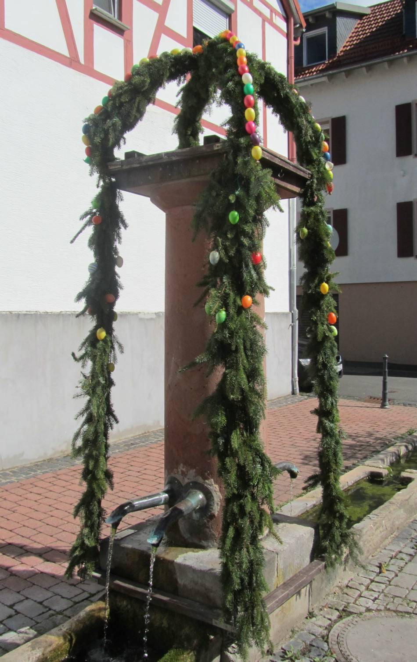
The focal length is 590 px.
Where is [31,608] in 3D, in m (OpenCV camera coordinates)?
(-0.99, 1.55, 3.31)

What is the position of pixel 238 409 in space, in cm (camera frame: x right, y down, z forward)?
(13, 33, 249)

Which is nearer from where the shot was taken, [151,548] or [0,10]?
[151,548]

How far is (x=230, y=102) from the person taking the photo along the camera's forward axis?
2662 mm

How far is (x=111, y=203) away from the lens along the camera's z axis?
3.21m

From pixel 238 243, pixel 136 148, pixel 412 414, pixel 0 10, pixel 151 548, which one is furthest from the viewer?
pixel 412 414

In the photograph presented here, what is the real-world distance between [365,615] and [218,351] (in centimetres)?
187

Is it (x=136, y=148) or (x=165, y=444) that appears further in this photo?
(x=136, y=148)

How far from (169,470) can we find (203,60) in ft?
7.29

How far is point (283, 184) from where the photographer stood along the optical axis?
3.12 metres

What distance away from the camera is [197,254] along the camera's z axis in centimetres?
318

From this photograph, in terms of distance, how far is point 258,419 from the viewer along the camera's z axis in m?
2.50

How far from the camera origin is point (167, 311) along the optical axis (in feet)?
10.9

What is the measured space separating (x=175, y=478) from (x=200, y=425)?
33 cm

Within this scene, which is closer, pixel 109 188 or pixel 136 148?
pixel 109 188

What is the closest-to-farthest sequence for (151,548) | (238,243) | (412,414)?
(238,243) < (151,548) < (412,414)

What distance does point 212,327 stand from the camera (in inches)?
124

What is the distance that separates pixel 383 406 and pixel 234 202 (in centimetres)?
883

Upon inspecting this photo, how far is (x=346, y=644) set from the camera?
2.94 m

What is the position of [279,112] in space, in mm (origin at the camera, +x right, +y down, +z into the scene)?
(405, -1238, 3361)

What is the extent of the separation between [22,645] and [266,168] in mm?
2434

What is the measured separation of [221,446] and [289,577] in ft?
3.57

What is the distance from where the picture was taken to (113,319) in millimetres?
3299
